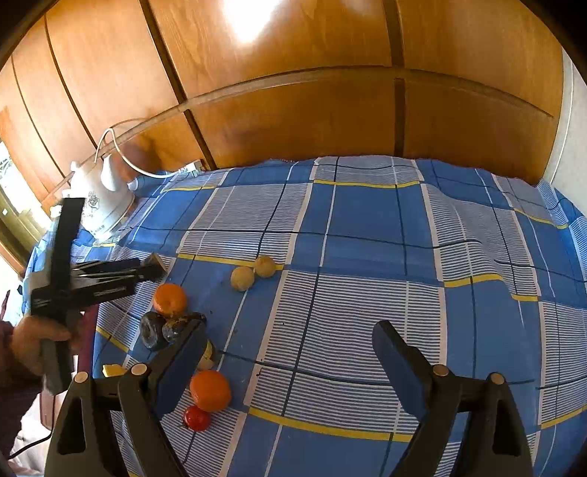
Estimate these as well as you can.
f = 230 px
Input: Report the depth value at the surface at [389, 303]. (Unit: inches)
Output: 8.0 inches
Input: Depth check: which is nearer the camera, the surface at [406, 230] or the surface at [346, 139]?
Output: the surface at [406, 230]
Input: How much farther from the viewer is the surface at [144, 218] than the surface at [211, 373], in inches?
Output: 8.6 inches
Input: Is the surface at [193, 218] less than 20 inches from the camera? Yes or no?
Output: yes
Input: Depth estimate for the surface at [478, 276], please. (Unit: inches)
Output: 7.1 inches
Input: What is the distance between the surface at [346, 139] and the surface at [211, 373], measured point to point, in inches?
Output: 15.7 inches
